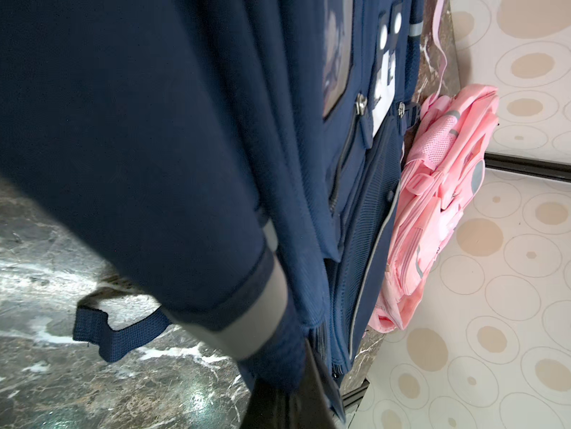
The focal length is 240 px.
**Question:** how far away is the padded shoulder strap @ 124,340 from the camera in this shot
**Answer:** Approximately 18.5 centimeters.

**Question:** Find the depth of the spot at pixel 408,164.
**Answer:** Approximately 37.5 centimeters.

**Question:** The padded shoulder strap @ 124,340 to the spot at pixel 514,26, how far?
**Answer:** Approximately 66.2 centimeters.

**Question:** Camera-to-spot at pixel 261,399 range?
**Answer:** Approximately 6.4 centimeters.

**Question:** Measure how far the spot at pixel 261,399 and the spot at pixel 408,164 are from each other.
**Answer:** Approximately 38.8 centimeters.

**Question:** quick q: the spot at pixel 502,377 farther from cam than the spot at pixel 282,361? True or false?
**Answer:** True.

